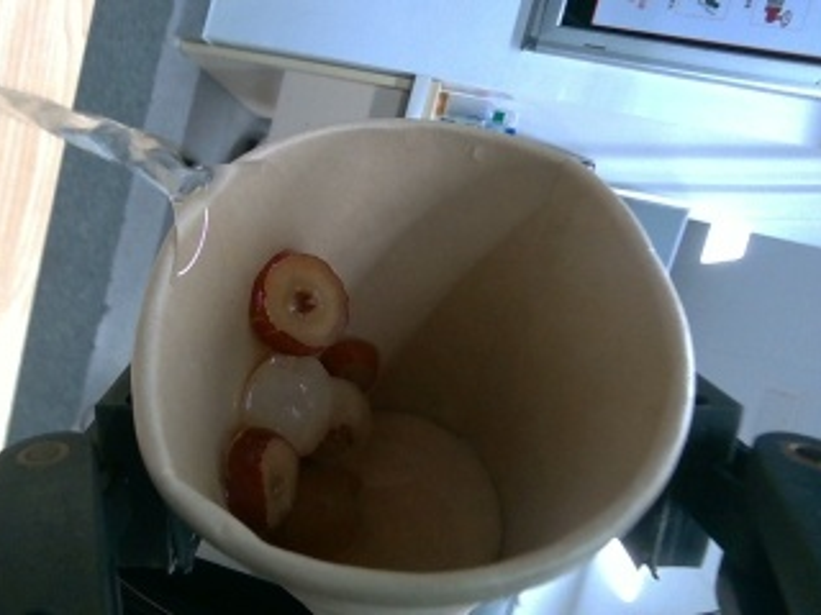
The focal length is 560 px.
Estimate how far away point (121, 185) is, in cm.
147.1
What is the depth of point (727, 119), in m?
1.25
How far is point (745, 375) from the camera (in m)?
1.98
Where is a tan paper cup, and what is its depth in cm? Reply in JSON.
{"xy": [481, 242], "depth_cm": 11.2}
